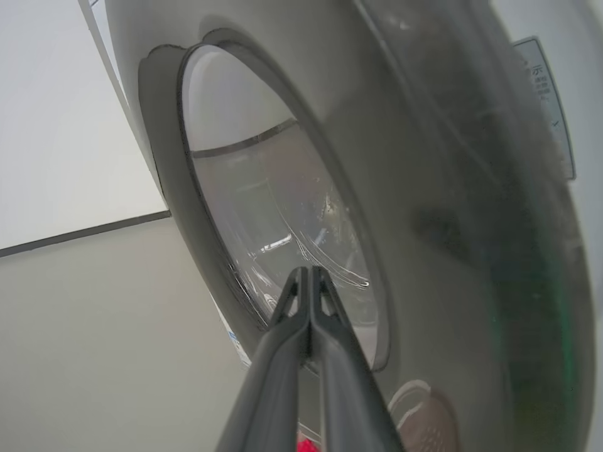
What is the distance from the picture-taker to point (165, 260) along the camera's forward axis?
1.132 m

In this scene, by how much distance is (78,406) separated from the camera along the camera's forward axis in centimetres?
66.1

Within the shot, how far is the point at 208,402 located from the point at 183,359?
149mm

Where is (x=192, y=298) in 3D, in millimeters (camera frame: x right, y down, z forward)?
(-335, 221, 930)

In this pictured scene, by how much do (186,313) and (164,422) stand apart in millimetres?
315

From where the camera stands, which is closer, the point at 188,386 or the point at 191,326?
the point at 188,386

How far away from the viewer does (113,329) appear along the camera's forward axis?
2.820ft

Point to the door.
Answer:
[431, 189]

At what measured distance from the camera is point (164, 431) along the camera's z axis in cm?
58.9

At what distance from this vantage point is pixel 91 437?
1.951 ft

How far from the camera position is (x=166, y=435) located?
58.2cm

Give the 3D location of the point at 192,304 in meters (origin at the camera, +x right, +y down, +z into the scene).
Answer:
(-0.325, 0.234, 0.904)

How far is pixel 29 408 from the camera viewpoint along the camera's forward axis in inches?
26.30

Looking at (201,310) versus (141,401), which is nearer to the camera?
(141,401)

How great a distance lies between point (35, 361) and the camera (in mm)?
785

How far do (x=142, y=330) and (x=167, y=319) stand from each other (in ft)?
0.228

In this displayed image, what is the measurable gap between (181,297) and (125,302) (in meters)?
0.185

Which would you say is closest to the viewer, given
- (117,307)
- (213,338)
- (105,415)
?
(105,415)
